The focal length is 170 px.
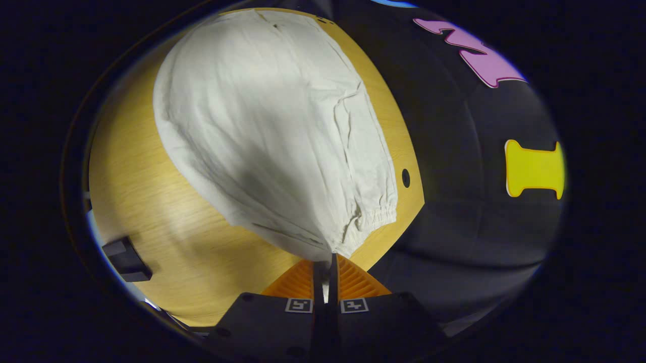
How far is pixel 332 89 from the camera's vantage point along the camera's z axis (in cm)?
24.5

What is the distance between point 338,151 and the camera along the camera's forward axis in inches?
9.20

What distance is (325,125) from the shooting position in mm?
226

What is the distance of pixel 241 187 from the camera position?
143 millimetres

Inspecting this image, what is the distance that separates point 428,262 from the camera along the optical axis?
383 mm

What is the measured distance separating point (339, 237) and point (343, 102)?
0.857 ft

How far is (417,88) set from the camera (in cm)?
34.4

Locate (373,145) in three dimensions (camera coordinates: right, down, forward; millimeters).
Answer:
(95, -87, 293)

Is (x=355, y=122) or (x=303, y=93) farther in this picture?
(x=355, y=122)

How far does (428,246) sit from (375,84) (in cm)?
61.5

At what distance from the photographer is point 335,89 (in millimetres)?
250

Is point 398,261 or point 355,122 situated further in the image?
point 398,261

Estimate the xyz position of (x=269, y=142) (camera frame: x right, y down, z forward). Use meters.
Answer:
(-0.060, -0.054, 0.167)

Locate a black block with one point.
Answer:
(125,259)

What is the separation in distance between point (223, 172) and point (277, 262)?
0.127 metres

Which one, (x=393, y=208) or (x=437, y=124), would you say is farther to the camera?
(x=437, y=124)

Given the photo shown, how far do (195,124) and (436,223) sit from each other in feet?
2.088

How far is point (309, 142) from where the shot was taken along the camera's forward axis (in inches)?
7.88

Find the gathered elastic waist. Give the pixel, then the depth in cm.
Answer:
(375, 214), 27.3 cm
